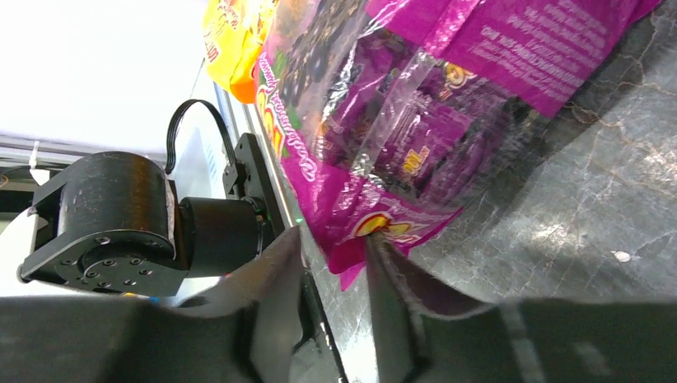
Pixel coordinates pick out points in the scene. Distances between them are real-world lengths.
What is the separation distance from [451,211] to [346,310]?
10.7cm

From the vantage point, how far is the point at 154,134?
557mm

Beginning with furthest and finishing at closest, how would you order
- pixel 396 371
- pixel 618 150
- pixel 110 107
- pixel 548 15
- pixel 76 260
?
1. pixel 110 107
2. pixel 76 260
3. pixel 618 150
4. pixel 548 15
5. pixel 396 371

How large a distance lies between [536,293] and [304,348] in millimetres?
167

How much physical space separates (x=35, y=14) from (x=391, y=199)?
47.1cm

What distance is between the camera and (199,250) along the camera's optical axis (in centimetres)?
24.8

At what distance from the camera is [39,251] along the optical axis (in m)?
0.198

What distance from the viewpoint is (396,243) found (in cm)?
15.1

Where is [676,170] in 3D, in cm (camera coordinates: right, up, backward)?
(10.1, 0.6, -10.6)

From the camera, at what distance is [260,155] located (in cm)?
32.5

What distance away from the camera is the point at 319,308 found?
24.1 cm

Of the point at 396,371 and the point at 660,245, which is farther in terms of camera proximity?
the point at 660,245

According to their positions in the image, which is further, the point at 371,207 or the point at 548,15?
the point at 371,207

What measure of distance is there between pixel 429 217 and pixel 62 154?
580mm

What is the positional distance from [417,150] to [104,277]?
0.640ft

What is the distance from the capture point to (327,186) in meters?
0.128

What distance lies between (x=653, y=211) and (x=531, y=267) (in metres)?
0.042

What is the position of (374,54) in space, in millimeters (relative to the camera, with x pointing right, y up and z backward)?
(11, 44, -114)

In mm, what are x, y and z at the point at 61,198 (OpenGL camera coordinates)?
(-172, -4, -217)

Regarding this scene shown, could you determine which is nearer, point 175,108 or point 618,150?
point 618,150

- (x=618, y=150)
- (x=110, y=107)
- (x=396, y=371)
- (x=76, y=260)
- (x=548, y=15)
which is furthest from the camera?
(x=110, y=107)

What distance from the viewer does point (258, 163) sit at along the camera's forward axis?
317 mm

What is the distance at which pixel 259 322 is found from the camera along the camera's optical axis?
6.0cm
